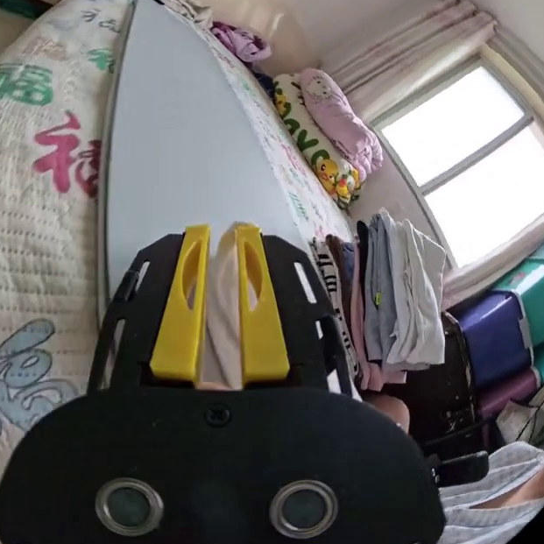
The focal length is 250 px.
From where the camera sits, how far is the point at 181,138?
0.31 meters

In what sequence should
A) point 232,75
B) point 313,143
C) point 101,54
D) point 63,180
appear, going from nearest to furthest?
point 63,180
point 101,54
point 232,75
point 313,143

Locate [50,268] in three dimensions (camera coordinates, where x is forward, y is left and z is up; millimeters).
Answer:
(125, 151, -5)

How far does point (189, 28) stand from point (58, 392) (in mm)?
1431

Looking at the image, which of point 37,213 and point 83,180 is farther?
point 83,180

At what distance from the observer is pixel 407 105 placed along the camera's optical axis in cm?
177.8

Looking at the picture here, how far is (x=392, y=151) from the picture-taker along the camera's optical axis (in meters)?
1.83

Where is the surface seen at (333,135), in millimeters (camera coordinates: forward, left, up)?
(1342, -409, 809)

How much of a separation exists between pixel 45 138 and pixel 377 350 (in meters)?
0.71

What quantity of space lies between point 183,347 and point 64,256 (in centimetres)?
14.4

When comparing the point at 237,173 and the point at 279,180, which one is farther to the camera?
the point at 279,180

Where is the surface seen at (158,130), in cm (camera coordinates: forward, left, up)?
(27.0, 15.1, 19.0)

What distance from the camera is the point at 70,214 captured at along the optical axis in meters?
0.15

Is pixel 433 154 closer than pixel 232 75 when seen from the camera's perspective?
No

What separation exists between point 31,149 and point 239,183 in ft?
1.08

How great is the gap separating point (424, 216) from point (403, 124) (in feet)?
3.12

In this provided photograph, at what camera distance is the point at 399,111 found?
1.83 metres

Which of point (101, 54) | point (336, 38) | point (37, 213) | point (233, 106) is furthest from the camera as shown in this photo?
point (336, 38)

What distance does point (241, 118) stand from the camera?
625mm

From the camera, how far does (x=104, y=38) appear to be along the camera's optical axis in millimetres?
248

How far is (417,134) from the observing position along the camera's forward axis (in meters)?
1.81

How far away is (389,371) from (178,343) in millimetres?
653

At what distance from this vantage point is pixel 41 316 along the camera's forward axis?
11.2 cm
